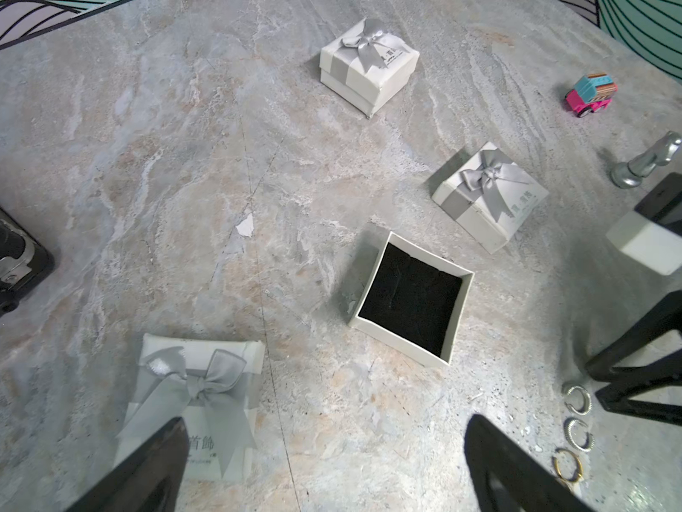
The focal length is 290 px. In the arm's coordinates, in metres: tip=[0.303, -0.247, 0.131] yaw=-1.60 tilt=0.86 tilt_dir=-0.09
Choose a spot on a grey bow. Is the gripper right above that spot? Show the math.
Grey bow: pixel (180, 386)
Where the gripper would land: (315, 403)
Gap right in the picture ~ -0.081 m
Gap up in the picture ~ 0.011 m
Picture right, in the arm's axes = (cos(yaw), sin(yaw)) = (cos(-1.60), sin(-1.60)) = (-0.029, -1.000)
Picture up, in the arm's axes = (-sin(yaw), cos(yaw)) = (1.000, -0.029)
Move = gap right * picture right + gap up * picture up = -0.081 * (-0.029, -1.000) + 0.011 * (1.000, -0.029) = (0.013, 0.081) m
New position = tip + move = (0.303, -0.247) + (0.013, 0.081) = (0.316, -0.166) m
Distance to move = sqrt(0.013**2 + 0.081**2) = 0.082 m
Lined up (within 0.02 m)? 0.082 >= 0.02, so no
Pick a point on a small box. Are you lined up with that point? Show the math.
Small box: pixel (524, 193)
Where the gripper would land: (315, 403)
Gap right in the picture ~ 0.187 m
Gap up in the picture ~ 0.164 m
Picture right, in the arm's axes = (cos(yaw), sin(yaw)) = (cos(-1.60), sin(-1.60)) = (-0.029, -1.000)
Picture up, in the arm's axes = (-sin(yaw), cos(yaw)) = (1.000, -0.029)
Move = gap right * picture right + gap up * picture up = 0.187 * (-0.029, -1.000) + 0.164 * (1.000, -0.029) = (0.159, -0.192) m
New position = tip + move = (0.303, -0.247) + (0.159, -0.192) = (0.462, -0.439) m
Distance to move = sqrt(0.159**2 + (-0.192)**2) = 0.249 m
Lined up (within 0.02 m)? 0.249 >= 0.02, so no
